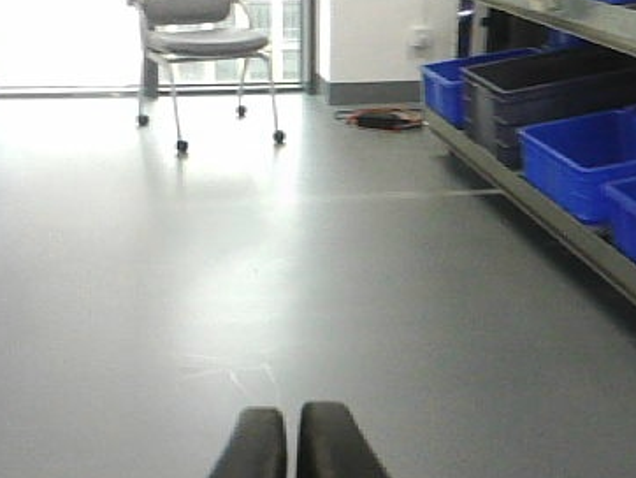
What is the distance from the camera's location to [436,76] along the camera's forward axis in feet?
10.54

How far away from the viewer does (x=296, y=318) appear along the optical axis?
220.9 cm

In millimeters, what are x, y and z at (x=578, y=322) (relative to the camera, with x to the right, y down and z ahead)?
(647, 208, 2177)

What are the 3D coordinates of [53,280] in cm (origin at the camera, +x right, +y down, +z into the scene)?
(-74.6, 11.7, 243.0)

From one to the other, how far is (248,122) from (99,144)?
698 millimetres

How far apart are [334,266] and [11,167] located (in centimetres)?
158.5

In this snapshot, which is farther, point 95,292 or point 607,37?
point 95,292

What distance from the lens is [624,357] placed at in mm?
2020

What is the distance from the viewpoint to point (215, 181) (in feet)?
10.56

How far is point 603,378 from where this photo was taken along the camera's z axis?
1.94 m

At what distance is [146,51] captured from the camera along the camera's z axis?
12.491 ft

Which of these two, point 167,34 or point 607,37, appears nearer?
point 607,37

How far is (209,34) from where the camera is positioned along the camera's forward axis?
3837mm

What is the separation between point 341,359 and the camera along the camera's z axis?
201.9cm

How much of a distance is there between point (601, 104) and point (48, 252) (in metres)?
1.73

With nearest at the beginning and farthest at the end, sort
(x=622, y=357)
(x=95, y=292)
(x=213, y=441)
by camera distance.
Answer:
(x=213, y=441)
(x=622, y=357)
(x=95, y=292)

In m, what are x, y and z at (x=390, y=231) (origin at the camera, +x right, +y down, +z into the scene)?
(0.231, -0.025, 2.765)

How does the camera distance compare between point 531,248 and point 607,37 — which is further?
point 531,248

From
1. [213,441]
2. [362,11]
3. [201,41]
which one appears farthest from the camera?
[362,11]

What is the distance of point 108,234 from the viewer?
2747 mm

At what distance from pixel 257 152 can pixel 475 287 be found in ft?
4.83

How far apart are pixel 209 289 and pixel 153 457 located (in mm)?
752

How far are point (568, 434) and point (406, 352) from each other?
0.44 metres
